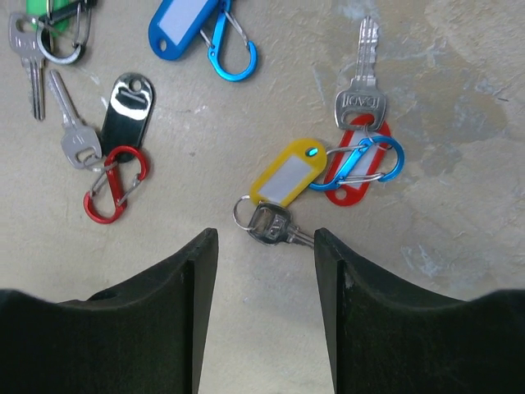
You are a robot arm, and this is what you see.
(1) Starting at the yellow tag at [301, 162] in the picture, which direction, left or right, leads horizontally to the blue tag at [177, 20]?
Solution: Left
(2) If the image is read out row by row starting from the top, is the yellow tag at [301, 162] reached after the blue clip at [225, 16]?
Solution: Yes
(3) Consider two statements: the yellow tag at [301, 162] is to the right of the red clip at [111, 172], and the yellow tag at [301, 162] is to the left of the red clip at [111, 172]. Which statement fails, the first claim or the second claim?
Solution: The second claim
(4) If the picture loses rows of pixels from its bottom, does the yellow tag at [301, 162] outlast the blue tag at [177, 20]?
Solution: No
